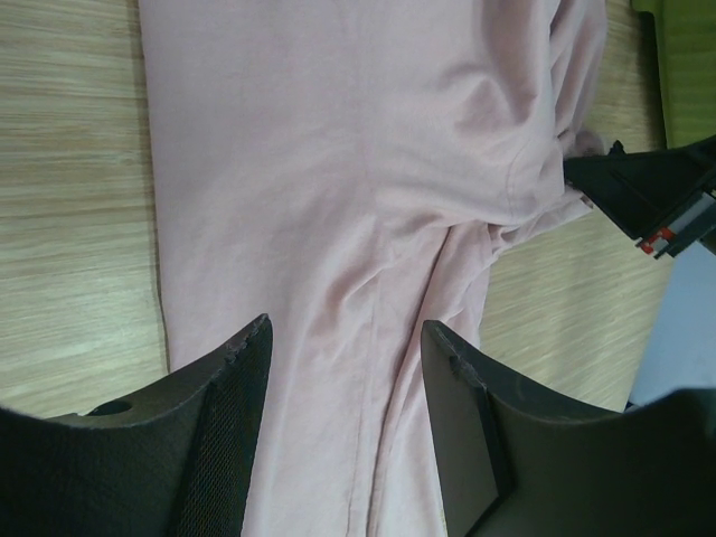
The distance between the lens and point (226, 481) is 3.6 in.
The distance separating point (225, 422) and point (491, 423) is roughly 2.1 in.
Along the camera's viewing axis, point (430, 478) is 14.9 in out.
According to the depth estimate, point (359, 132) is 8.8 in from the camera.
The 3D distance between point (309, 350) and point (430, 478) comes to 7.9 in.
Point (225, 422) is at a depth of 3.6 in.
